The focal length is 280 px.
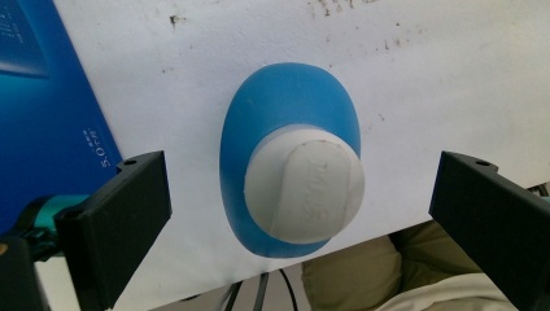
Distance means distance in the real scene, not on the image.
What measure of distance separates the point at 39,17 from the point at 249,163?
0.741 feet

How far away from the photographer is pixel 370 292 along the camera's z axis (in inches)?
17.08

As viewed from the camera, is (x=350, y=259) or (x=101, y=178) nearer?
(x=101, y=178)

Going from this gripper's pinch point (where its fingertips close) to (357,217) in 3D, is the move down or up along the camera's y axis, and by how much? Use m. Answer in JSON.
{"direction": "down", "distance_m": 0.055}

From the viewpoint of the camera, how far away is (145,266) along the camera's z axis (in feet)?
0.93

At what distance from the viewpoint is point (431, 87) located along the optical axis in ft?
0.86

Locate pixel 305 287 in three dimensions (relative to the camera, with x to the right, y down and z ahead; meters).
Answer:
(0.053, 0.231, 0.493)

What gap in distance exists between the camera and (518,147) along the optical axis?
0.28m

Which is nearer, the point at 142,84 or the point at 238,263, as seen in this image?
the point at 142,84

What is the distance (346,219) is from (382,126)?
0.715 ft

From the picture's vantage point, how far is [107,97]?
24.2 centimetres

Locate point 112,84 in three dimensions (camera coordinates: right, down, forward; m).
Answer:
(-0.140, -0.061, 0.241)

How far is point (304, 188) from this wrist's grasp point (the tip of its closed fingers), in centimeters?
4.8

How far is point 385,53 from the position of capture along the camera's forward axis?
252 mm

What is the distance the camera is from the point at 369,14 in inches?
9.60

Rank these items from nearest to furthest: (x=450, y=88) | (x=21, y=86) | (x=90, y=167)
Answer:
(x=21, y=86)
(x=90, y=167)
(x=450, y=88)

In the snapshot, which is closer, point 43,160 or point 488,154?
point 43,160

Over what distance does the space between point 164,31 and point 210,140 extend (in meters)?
0.10

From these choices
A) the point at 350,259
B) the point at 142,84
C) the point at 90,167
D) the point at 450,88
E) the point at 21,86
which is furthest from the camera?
the point at 350,259

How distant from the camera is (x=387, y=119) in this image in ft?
0.88

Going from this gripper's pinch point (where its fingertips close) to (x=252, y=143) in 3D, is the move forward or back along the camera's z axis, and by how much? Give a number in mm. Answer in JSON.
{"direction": "back", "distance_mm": 26}

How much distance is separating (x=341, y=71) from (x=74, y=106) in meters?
0.22

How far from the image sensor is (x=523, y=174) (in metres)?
0.29

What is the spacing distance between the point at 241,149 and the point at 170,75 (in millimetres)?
186

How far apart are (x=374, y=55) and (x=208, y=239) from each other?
0.24 meters

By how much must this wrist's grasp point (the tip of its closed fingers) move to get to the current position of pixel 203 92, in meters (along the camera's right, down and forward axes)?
(-0.073, -0.063, 0.135)

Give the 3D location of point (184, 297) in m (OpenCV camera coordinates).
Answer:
(-0.095, 0.150, 0.296)
